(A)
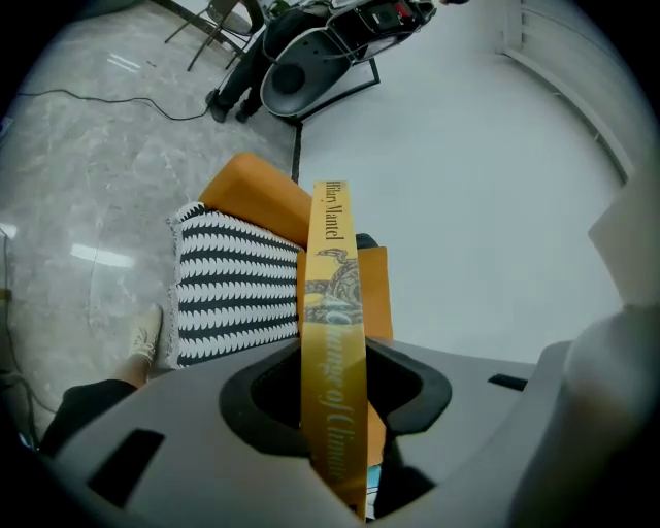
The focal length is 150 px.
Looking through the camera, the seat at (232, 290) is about 13.4 in away.
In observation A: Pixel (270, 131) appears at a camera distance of 37.3 in.
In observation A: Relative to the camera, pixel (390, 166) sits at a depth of 32.1 in.
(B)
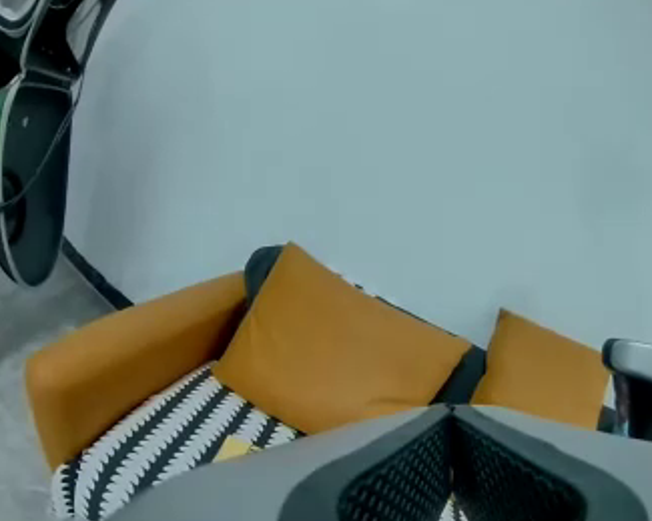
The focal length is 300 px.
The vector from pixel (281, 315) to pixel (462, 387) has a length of 18.9 in.
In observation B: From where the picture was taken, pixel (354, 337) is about 27.1 in away.
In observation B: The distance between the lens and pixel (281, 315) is 29.0 in.
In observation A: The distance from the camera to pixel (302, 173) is 43.7 in.
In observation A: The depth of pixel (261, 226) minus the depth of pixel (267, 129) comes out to -18.8 in.
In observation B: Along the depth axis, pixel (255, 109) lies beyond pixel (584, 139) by 12.3 in.
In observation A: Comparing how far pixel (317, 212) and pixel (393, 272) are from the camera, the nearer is pixel (317, 212).
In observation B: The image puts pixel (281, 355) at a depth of 27.5 in.
